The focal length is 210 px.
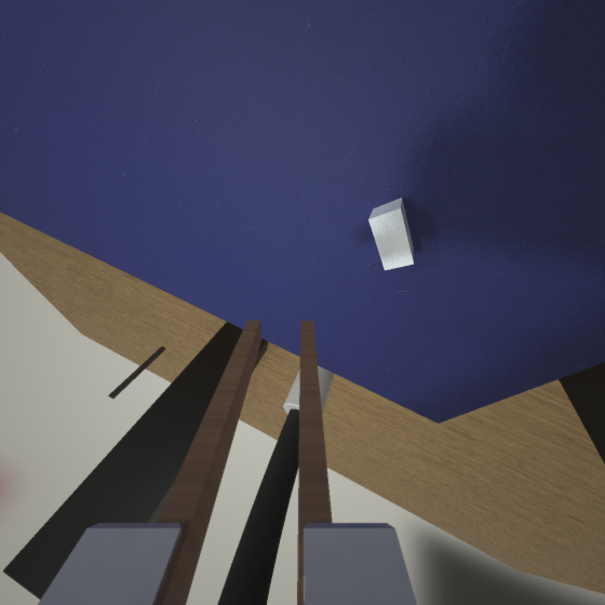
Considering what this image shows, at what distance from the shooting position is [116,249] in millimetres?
355

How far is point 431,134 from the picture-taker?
0.425 feet

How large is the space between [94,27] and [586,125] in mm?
335

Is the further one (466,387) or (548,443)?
(548,443)

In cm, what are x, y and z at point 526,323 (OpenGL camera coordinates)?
(19.4, -1.8, -18.0)

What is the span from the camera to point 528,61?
102mm

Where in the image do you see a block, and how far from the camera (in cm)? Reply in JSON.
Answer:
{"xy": [392, 234], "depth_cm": 15.1}

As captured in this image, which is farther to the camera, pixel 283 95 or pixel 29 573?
pixel 29 573

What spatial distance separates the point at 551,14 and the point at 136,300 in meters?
2.843

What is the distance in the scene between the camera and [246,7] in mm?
125

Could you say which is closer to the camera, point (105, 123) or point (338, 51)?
point (338, 51)

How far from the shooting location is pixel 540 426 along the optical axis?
3.941 ft

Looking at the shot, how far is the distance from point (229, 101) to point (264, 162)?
0.148 feet

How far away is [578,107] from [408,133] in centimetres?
7.7

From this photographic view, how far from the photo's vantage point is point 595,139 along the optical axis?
0.356 ft

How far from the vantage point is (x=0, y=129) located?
0.273 meters

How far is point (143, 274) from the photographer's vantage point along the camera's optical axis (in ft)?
1.237

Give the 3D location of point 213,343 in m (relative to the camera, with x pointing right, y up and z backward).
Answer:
(-0.651, -0.296, -1.519)
